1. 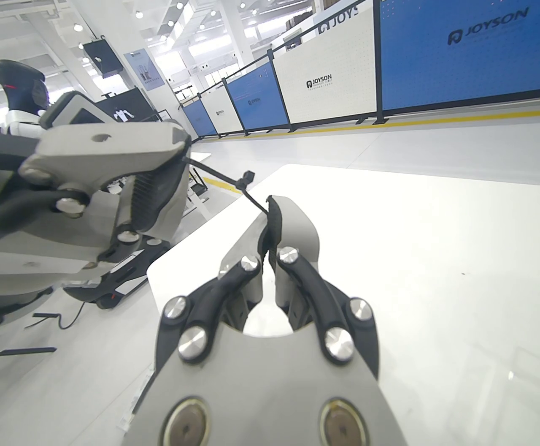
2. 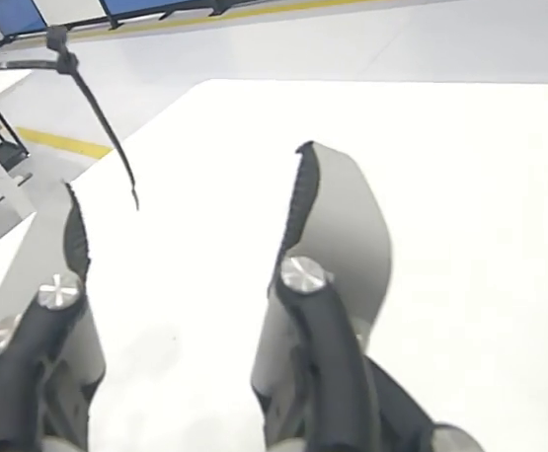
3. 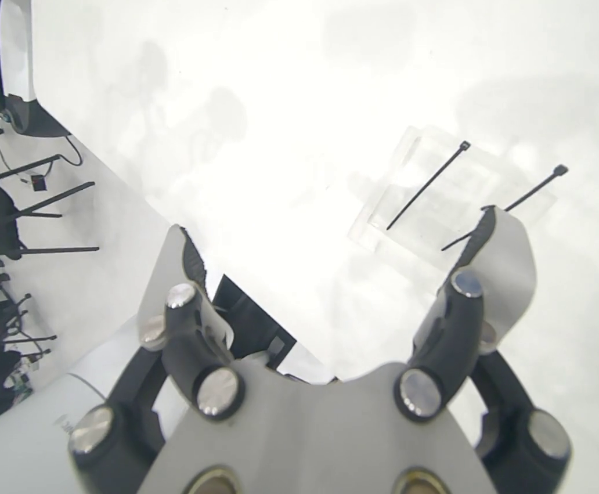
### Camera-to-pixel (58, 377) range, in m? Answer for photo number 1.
roughly 1.25 meters

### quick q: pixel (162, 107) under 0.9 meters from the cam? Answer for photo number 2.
no

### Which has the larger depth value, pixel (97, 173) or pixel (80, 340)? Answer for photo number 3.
pixel (80, 340)

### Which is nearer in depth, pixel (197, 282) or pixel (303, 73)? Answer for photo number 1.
pixel (197, 282)

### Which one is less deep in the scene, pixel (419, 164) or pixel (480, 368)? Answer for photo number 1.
pixel (480, 368)

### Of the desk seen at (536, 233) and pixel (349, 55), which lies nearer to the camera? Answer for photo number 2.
the desk seen at (536, 233)

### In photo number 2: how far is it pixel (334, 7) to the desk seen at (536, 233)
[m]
roughly 2.31 meters

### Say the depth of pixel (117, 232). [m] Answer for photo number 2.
roughly 0.48 meters

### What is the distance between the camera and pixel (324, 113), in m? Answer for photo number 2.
roughly 0.53 meters

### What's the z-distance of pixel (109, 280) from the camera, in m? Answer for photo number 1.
roughly 1.41 meters

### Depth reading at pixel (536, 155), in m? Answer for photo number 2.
roughly 0.40 meters

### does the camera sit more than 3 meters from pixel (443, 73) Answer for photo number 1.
no

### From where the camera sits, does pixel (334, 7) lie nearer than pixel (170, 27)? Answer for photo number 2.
yes

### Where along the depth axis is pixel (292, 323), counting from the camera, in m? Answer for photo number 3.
roughly 0.32 meters

